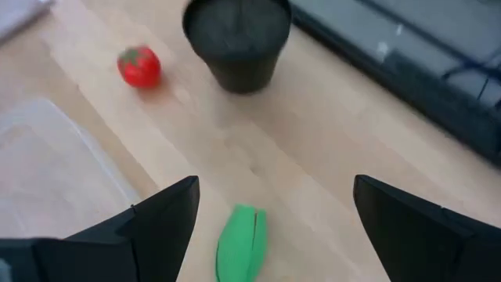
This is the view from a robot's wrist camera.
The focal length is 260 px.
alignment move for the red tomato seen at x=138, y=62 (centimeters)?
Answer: left: 15.4 / up: 3.7
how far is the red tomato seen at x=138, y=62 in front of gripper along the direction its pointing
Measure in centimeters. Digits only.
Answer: 23.7
